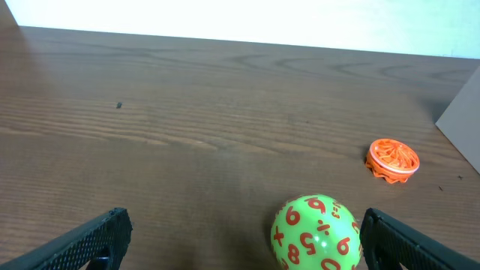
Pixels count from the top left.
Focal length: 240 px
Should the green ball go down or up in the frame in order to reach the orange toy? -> Up
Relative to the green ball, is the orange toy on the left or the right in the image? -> Right
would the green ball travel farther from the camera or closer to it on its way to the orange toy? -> Farther
